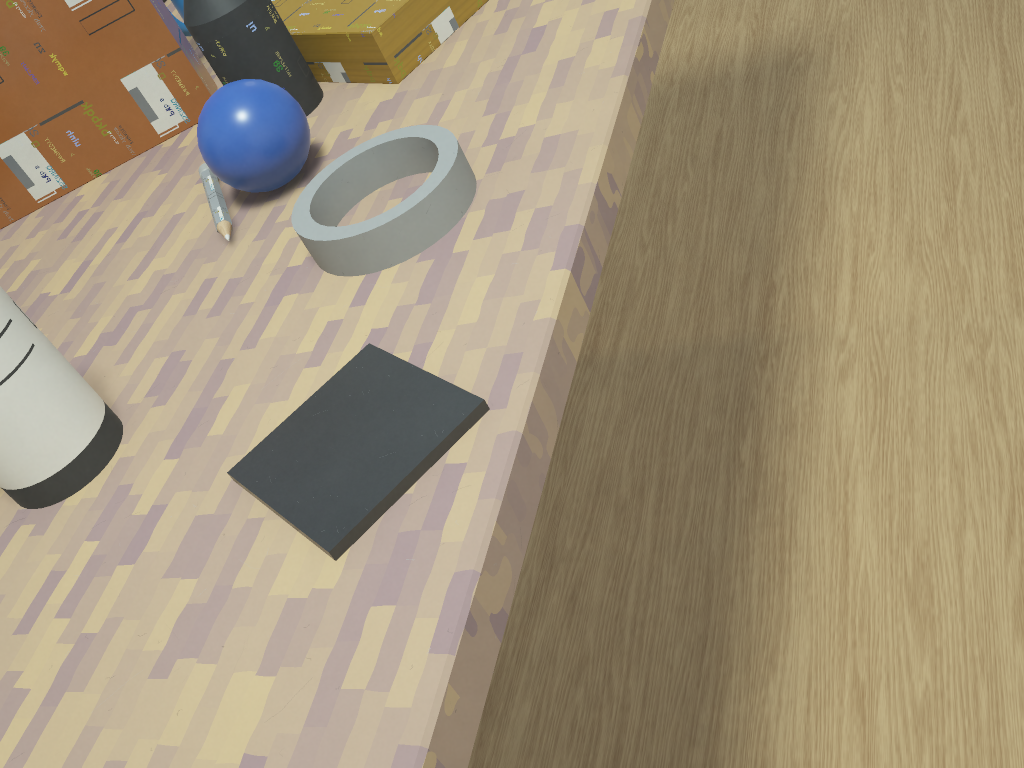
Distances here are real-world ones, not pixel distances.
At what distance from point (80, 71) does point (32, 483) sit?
378mm

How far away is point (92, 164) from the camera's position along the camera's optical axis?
0.807 metres

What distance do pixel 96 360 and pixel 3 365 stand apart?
0.416 ft

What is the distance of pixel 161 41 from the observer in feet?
2.532

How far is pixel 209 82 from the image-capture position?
0.824 metres

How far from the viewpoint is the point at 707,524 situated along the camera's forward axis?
4.969ft

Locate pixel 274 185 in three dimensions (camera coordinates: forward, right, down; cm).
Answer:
(65.6, -14.2, -11.9)

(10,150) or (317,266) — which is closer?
(317,266)

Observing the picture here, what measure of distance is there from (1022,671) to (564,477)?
0.705 meters

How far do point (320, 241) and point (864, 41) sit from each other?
6.471ft

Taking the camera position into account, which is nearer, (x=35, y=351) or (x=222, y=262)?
(x=35, y=351)

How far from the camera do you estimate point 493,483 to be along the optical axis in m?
0.413

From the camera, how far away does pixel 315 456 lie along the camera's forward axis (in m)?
0.459

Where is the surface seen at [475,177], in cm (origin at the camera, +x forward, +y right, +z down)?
(58.7, -2.0, -11.1)

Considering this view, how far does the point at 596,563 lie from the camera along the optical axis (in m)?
1.543

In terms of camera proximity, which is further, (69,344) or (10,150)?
(10,150)

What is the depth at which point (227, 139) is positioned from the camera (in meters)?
0.629
